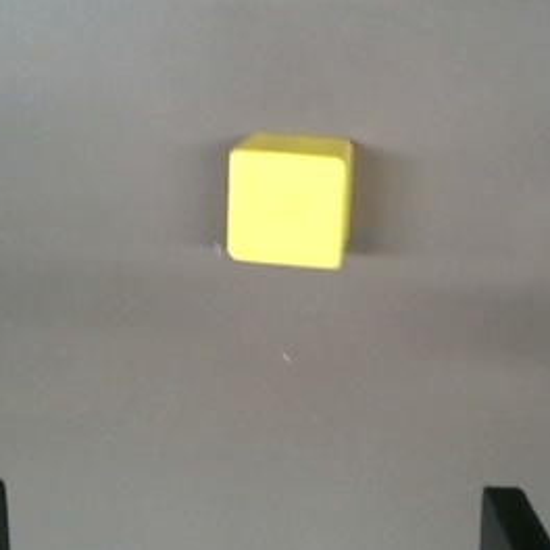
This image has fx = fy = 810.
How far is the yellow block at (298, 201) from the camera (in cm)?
34.7
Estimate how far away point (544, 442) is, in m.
0.415
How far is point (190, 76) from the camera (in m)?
0.389
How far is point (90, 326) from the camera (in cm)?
43.0
